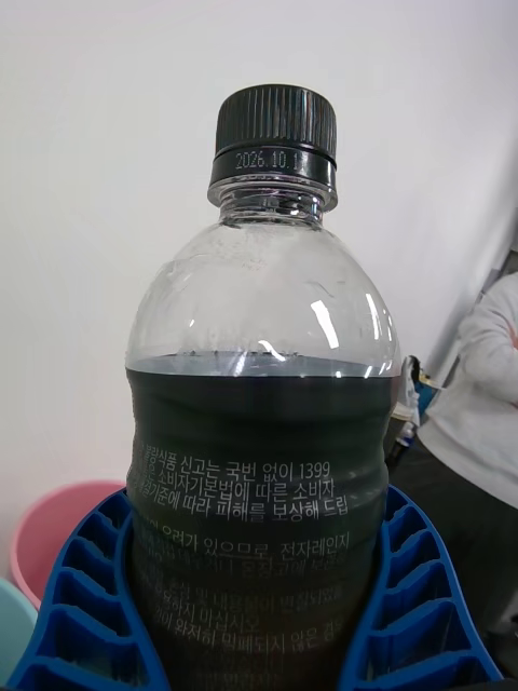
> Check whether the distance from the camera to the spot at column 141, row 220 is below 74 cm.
yes
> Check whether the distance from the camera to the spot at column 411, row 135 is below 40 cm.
no
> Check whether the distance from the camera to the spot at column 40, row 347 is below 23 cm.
no
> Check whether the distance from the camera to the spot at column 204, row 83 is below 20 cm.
no
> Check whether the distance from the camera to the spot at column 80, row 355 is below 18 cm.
no
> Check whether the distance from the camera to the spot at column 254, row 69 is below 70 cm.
yes
